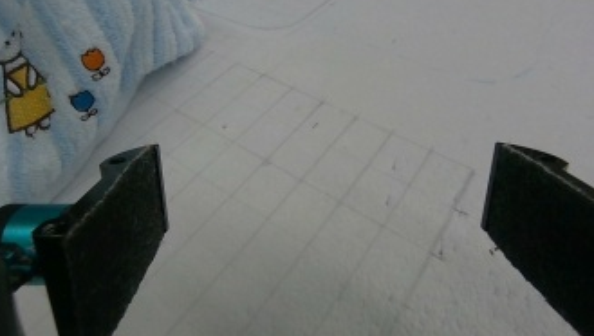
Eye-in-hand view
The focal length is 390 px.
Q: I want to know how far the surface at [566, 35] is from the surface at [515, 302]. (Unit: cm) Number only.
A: 18.5
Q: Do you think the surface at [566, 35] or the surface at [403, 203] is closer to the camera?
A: surface at [403, 203]
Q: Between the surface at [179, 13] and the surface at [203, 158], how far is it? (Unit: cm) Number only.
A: 9.3
